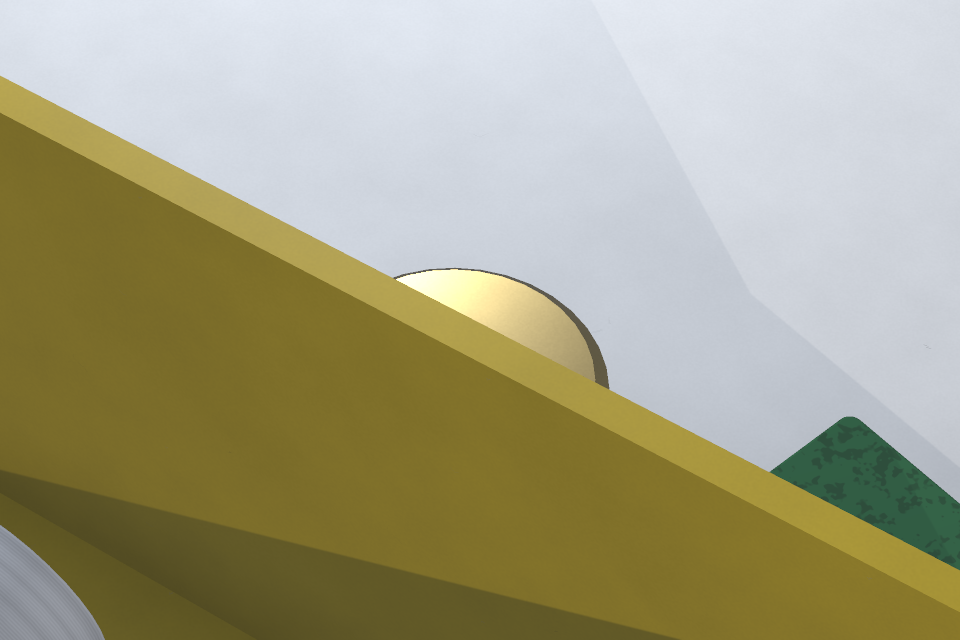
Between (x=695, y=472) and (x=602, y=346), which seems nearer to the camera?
(x=695, y=472)

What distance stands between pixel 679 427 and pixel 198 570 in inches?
7.86

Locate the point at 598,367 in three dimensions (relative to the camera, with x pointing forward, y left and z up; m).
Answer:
(0.880, -0.032, -0.013)

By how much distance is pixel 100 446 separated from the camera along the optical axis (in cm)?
83.6

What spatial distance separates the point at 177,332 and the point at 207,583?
0.342 feet

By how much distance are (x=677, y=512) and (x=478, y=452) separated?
0.178 feet

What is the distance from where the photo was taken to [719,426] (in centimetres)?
91.0

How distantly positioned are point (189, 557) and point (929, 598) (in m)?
0.25

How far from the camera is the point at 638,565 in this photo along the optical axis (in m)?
0.72

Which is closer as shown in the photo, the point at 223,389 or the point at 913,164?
the point at 223,389

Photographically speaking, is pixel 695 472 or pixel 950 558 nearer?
pixel 695 472

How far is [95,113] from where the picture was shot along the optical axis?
0.98 metres

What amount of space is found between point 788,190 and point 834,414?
8.5 cm

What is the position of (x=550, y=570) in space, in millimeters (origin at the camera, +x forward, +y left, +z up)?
(749, -16, -58)

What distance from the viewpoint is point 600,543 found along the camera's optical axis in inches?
28.67

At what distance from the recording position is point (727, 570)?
70.6cm

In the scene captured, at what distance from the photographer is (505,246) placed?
951 mm

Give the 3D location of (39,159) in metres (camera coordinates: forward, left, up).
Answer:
(0.756, 0.103, 0.038)

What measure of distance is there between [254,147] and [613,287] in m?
0.12

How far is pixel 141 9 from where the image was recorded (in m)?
1.01

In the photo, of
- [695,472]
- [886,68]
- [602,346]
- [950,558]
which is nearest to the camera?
[695,472]

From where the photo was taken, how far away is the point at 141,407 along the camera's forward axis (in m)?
0.81

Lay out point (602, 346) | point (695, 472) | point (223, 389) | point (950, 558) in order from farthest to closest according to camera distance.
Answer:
point (602, 346), point (950, 558), point (223, 389), point (695, 472)
